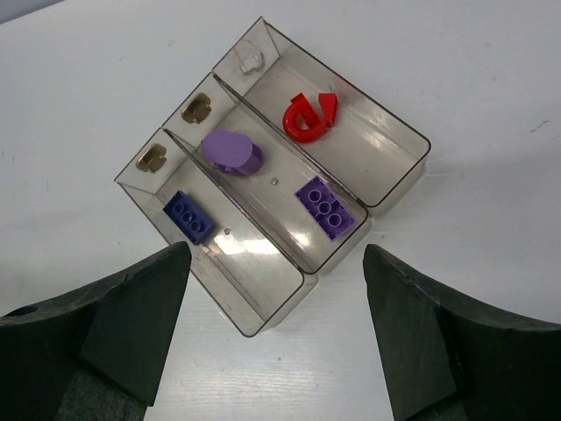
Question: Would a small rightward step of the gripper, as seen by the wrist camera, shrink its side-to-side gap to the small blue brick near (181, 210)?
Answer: no

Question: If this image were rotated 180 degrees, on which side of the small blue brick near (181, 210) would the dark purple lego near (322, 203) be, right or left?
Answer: left

